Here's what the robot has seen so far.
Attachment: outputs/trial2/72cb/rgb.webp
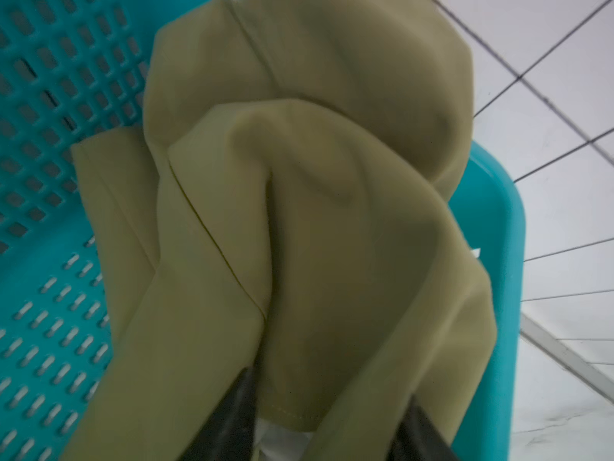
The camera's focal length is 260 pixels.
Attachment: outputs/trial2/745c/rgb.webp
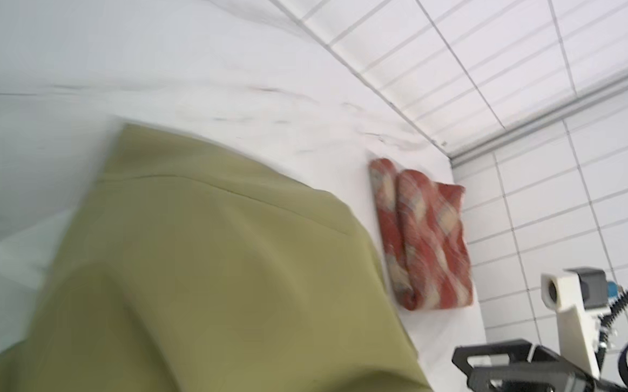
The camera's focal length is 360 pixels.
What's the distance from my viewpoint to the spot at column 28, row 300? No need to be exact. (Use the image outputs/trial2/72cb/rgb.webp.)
14 cm
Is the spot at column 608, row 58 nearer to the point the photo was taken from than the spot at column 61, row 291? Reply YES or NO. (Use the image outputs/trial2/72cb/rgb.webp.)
YES
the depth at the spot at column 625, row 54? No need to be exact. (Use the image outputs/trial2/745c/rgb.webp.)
63 cm
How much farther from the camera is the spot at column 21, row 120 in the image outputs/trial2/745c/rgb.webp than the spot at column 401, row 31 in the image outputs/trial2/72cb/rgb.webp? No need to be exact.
17 cm
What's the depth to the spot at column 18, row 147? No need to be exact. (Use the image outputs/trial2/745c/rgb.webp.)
25 cm
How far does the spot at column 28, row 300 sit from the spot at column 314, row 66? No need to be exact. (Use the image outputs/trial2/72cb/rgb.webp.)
19 cm
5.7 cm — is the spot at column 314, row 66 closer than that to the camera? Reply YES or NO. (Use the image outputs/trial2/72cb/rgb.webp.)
NO
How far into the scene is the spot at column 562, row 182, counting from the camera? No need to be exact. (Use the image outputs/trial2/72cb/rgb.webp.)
17 cm
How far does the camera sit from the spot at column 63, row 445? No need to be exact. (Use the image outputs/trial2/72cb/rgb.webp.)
13 cm
